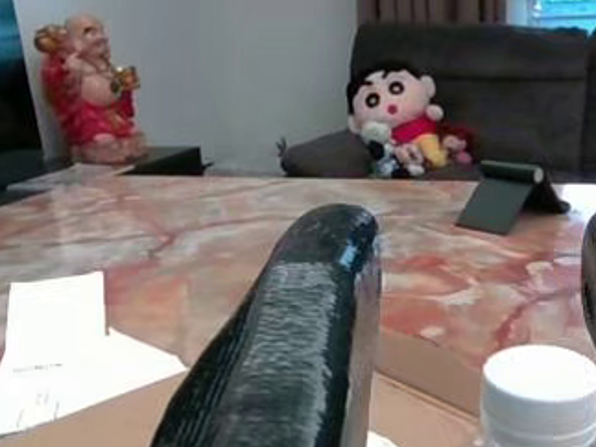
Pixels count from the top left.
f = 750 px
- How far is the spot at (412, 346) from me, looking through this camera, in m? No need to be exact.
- 0.44 m or so.
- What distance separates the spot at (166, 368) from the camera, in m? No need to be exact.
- Approximately 0.48 m.
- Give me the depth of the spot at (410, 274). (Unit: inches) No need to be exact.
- Estimated at 25 in.
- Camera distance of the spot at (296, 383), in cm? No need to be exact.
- Roughly 6 cm from the viewpoint.
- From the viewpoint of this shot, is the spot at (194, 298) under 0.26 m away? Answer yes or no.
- no
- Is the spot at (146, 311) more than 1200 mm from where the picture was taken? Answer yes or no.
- no
